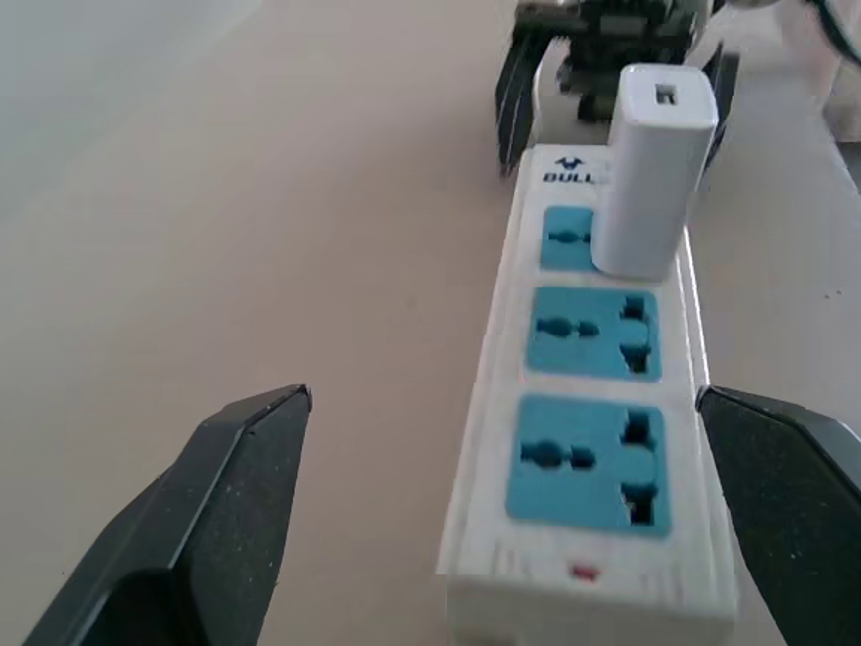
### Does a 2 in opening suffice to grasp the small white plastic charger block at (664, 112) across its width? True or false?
true

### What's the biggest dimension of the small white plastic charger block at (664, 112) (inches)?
approx. 2.2 in

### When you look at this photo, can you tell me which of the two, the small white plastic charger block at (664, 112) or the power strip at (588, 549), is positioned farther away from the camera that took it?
the small white plastic charger block

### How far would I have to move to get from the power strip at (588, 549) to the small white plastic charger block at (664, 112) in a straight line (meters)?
approx. 0.101 m

